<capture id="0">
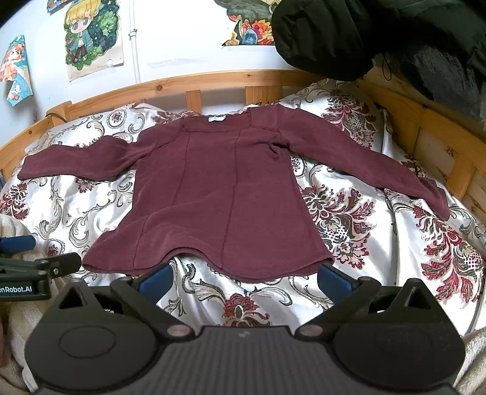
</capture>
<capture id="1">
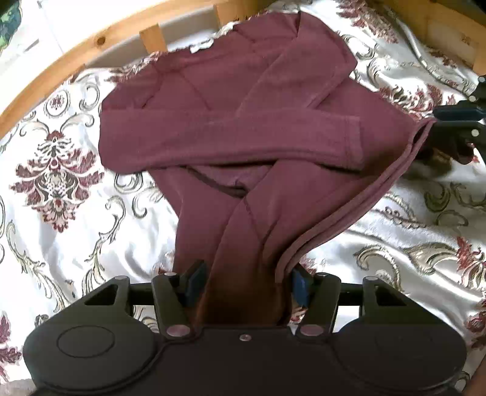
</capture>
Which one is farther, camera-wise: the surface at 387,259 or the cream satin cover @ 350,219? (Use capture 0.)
the cream satin cover @ 350,219
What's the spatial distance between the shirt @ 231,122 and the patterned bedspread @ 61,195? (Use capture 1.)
about 26.4 cm
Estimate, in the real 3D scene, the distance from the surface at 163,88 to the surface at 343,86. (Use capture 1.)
about 29.2 cm
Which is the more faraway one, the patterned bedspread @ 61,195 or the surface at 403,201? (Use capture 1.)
the patterned bedspread @ 61,195
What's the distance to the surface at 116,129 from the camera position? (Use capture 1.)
about 29.9 cm
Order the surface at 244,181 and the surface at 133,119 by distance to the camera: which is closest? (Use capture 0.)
the surface at 244,181
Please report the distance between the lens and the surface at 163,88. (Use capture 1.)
about 33.5 cm
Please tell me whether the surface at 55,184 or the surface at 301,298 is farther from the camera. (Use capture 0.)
the surface at 55,184
